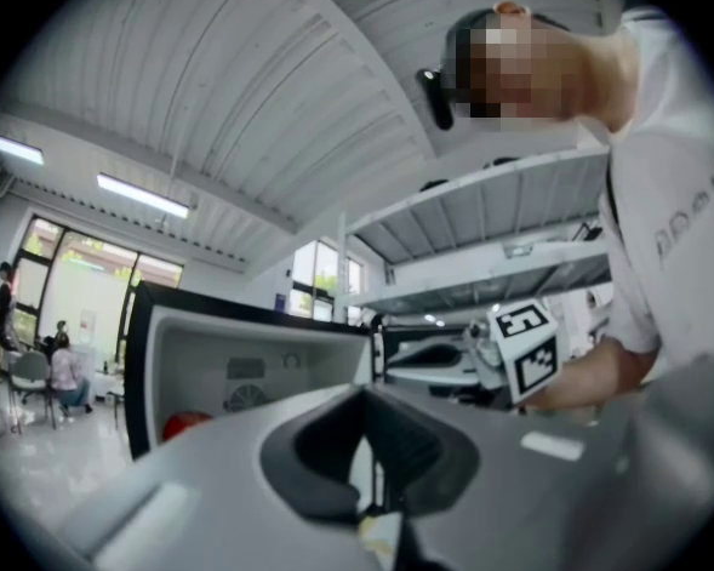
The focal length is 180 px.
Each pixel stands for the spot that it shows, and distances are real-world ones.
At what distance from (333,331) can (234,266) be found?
4.129 metres

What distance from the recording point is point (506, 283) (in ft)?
2.119

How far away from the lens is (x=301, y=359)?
473 millimetres

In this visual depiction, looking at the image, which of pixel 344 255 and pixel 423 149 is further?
pixel 423 149

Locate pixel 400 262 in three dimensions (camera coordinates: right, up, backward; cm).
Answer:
(34.8, 18.6, -143.4)

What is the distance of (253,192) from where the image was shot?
6.406ft

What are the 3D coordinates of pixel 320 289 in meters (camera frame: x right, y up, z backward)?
(-1.053, -0.102, -5.231)

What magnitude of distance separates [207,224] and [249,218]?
2.650ft

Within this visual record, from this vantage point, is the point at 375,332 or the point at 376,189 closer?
the point at 375,332

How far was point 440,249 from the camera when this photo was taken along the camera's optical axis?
123.6cm

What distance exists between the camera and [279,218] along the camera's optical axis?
2337 mm

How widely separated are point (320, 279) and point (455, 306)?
14.771ft

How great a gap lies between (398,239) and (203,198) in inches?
101.84

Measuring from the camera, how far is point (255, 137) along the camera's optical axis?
1311mm

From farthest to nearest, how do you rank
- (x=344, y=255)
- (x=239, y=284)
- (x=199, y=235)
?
(x=239, y=284), (x=199, y=235), (x=344, y=255)

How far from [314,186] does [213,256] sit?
275.5 centimetres

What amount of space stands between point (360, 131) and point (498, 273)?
1.631 meters

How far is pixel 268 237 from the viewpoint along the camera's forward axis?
9.546 ft

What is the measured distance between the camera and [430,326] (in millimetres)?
391

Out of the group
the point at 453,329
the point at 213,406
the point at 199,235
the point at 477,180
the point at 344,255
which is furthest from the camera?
the point at 199,235

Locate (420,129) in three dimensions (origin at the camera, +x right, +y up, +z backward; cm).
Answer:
(47.1, 119.8, -111.7)

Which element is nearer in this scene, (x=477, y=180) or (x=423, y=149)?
(x=477, y=180)

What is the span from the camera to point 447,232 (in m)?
1.027
